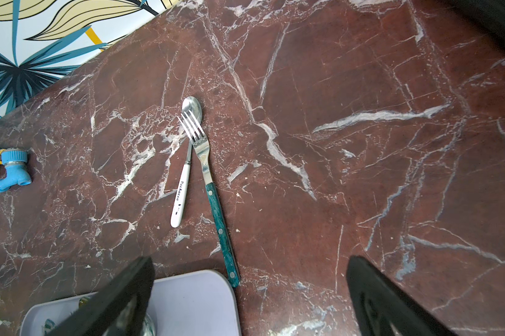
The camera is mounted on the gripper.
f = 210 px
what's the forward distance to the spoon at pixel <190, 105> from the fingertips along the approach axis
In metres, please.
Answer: 0.239 m.
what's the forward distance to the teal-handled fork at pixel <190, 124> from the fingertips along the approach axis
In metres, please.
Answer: 0.220 m.
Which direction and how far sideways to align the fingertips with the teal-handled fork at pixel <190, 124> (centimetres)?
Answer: Left: 8.6 cm.
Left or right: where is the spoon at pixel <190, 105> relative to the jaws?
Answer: Left.
